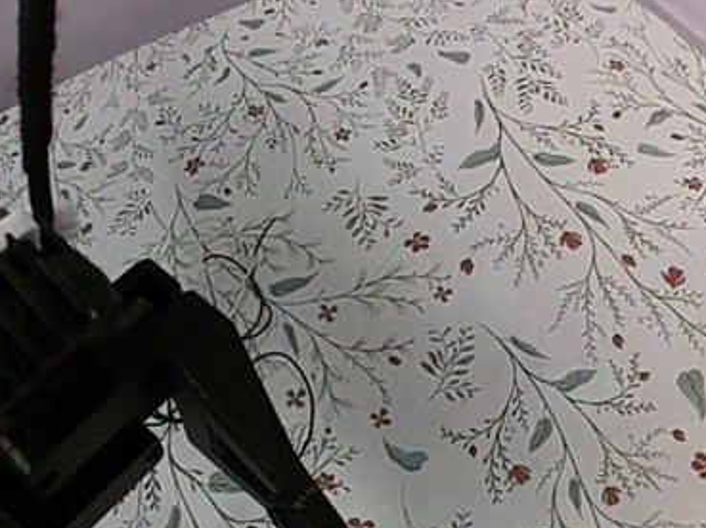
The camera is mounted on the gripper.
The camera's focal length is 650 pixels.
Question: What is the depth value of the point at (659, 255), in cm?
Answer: about 40.6 cm

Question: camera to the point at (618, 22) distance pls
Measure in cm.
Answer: about 55.8 cm

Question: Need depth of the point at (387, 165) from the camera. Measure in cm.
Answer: about 49.3 cm

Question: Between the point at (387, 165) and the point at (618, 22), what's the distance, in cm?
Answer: about 28.3 cm

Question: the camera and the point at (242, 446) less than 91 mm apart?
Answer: nope

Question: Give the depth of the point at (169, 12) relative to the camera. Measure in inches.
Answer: about 28.1 in

